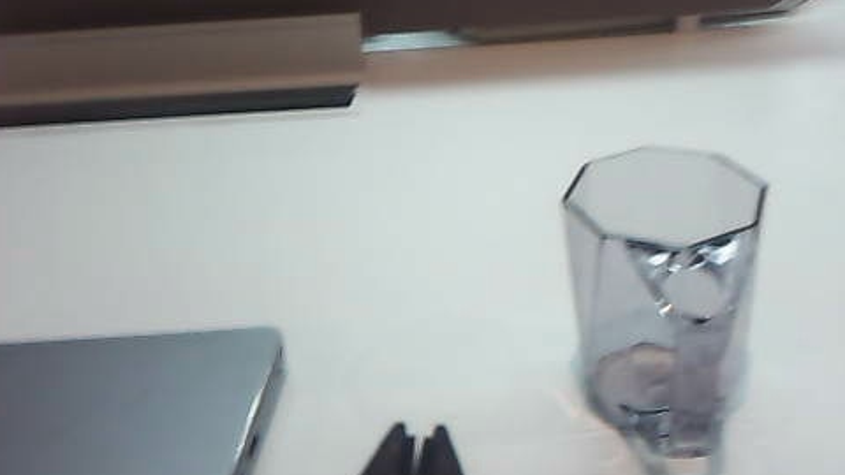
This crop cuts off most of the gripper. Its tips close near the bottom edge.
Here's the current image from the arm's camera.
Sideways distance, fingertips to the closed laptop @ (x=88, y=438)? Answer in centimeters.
16.4 left
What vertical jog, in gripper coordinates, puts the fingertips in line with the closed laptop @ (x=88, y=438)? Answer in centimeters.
19.8 down
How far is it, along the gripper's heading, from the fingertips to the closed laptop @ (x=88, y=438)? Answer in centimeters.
15.7
